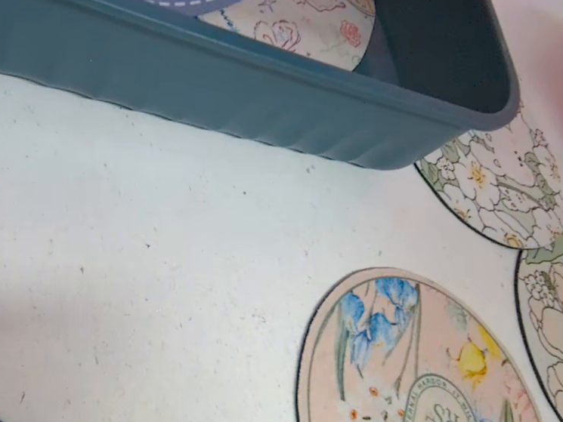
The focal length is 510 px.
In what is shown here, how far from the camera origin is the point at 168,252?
23.9cm

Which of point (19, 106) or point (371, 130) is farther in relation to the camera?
point (371, 130)

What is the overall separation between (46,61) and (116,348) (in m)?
0.122

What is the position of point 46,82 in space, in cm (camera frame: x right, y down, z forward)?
(-11.0, -5.8, 22.9)

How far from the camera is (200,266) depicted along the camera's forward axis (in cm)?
24.6

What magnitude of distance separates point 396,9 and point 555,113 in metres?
0.216

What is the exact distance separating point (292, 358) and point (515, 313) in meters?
0.193

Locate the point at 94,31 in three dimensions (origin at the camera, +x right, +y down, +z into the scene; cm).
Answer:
(-7.4, -6.7, 20.1)

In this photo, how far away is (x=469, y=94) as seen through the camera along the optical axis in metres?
0.357

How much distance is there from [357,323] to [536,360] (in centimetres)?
14.6

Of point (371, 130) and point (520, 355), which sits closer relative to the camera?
point (371, 130)

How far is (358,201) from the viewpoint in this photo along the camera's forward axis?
340 mm

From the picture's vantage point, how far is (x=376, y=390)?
278mm

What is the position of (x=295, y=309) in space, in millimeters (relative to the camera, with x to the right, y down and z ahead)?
(5, 48, 271)

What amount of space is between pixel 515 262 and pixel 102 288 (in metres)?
0.310

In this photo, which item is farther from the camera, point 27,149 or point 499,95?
point 499,95

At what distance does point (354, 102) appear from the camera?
269 mm

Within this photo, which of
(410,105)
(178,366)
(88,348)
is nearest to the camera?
(88,348)

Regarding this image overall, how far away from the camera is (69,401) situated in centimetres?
17.8

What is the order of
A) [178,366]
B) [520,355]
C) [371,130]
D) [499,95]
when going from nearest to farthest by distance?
[178,366] → [371,130] → [499,95] → [520,355]

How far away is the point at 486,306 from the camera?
37.0 centimetres

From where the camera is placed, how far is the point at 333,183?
1.098 feet

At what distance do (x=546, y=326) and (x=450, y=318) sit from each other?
0.303 ft
